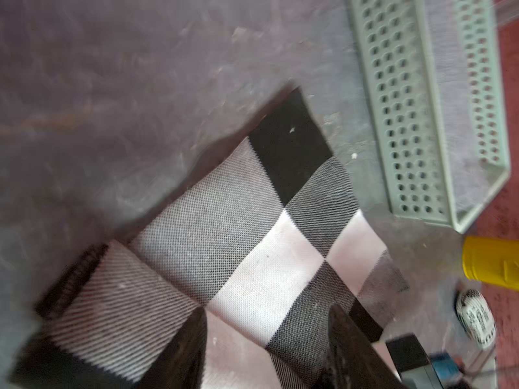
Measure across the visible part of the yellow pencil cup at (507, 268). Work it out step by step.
Real span ≈ 8.6 cm
Endpoints: (504, 286), (514, 241)
Span in pixels = sqrt((514 - 504)^2 + (286 - 241)^2) = 46 px
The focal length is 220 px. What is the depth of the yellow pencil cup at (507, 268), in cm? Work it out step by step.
Distance from the camera = focal length * real span / span in pixels = 220 * 8.6 / 46 = 41.1 cm
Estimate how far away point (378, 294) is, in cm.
30.4
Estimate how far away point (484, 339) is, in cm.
45.5
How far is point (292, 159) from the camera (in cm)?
22.6
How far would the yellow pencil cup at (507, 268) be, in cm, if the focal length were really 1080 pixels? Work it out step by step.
Distance from the camera = focal length * real span / span in pixels = 1080 * 8.6 / 46 = 201.9 cm
